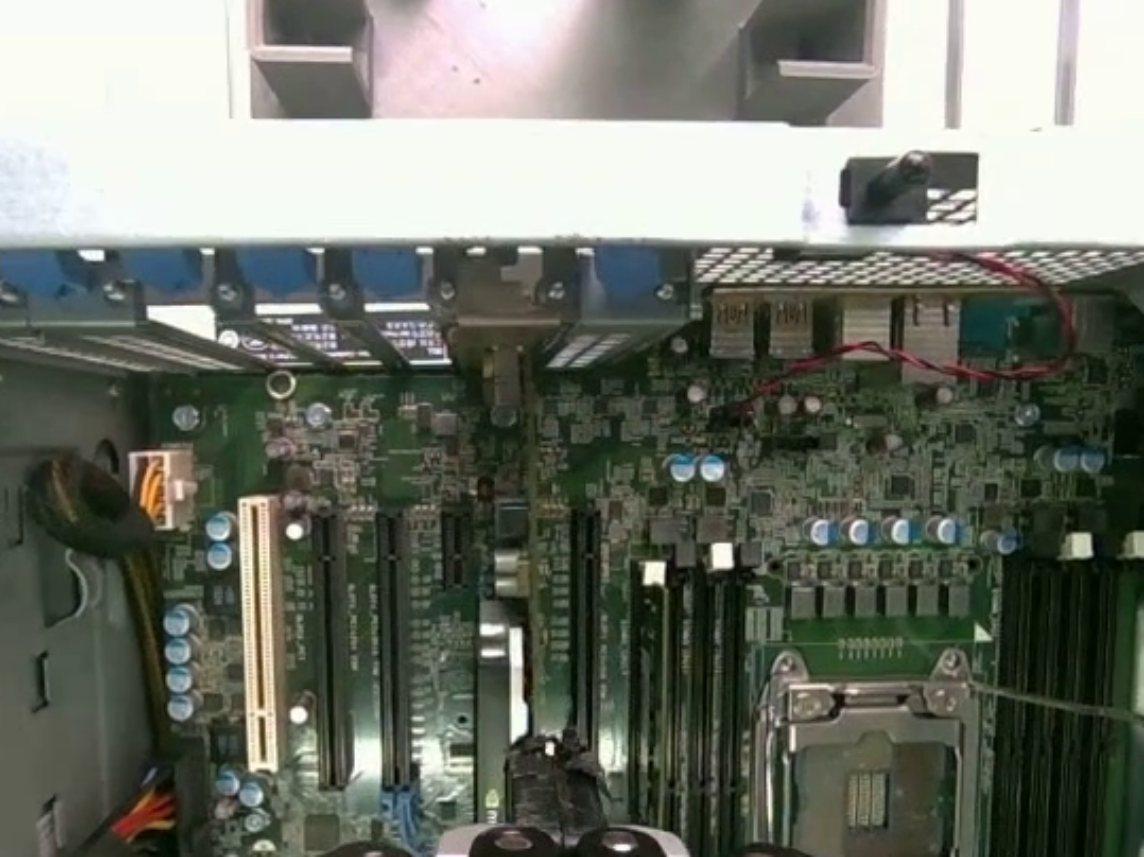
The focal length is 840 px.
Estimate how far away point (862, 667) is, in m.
0.276
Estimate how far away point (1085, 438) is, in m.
0.273
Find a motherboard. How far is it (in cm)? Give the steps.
Location: (735, 588)
Edge pixels: (164, 587), (1005, 604)
Span in the image = √((1005 − 164)² + (604 − 587)²) = 841 px
True span ≈ 27.5 cm
Depth = focal length × true span ÷ span in the image = 840 × 27.5 ÷ 841 = 27.5 cm
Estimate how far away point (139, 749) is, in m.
0.265
